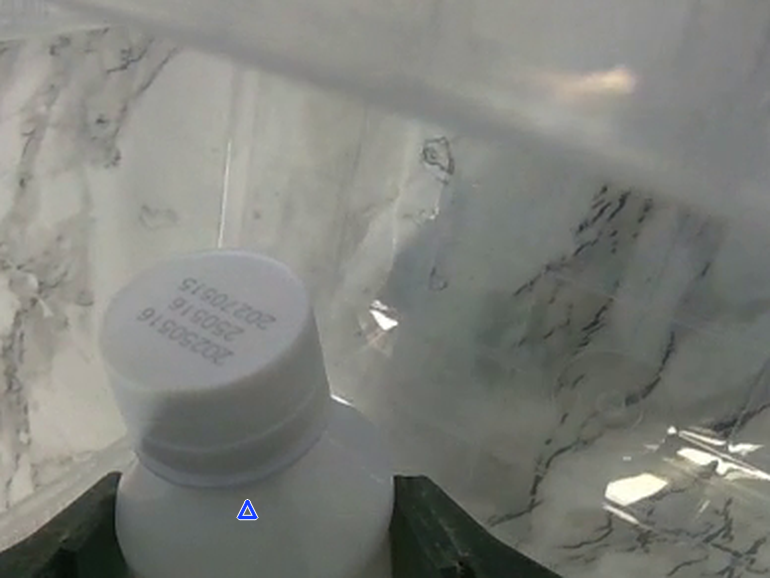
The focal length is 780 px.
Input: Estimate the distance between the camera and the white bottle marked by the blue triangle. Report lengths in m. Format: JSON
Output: {"estimate_m": 0.116}
